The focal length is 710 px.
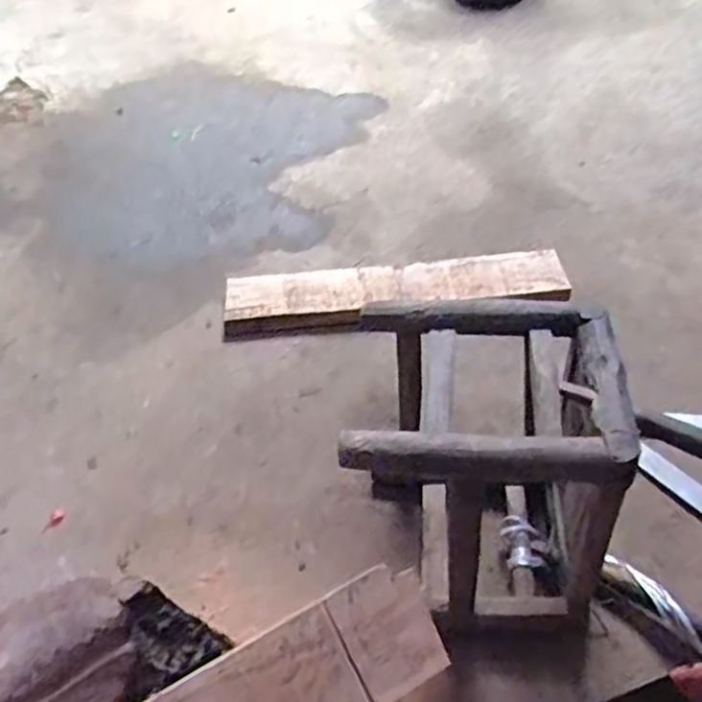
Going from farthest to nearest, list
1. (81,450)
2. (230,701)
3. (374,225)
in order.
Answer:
1. (374,225)
2. (81,450)
3. (230,701)

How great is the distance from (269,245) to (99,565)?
747mm

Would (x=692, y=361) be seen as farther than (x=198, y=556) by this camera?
Yes

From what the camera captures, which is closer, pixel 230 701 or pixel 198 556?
pixel 230 701

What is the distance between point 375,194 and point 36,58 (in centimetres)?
121.5

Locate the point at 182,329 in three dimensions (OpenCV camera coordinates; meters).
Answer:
(-0.331, -0.042, 1.404)

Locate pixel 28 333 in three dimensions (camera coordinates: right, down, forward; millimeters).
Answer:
(-636, -35, 1409)

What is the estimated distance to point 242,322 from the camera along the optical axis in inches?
55.19

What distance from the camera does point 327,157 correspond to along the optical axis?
1.87 m

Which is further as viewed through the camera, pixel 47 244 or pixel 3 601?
pixel 47 244

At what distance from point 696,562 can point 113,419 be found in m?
0.99

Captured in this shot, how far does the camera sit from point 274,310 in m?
1.40

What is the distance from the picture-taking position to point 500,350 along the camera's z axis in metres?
1.30

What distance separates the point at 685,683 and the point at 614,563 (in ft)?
1.44

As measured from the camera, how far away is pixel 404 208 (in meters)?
1.71

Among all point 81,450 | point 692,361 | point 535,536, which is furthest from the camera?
point 692,361

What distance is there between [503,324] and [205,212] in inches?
43.86

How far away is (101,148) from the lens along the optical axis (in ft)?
6.39

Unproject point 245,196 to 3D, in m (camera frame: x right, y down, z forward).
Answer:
(-0.271, -0.397, 1.831)

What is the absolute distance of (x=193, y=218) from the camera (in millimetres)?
1786

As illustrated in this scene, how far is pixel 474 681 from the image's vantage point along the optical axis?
919mm

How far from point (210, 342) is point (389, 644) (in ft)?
2.77

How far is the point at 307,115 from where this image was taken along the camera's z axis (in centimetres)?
212.0
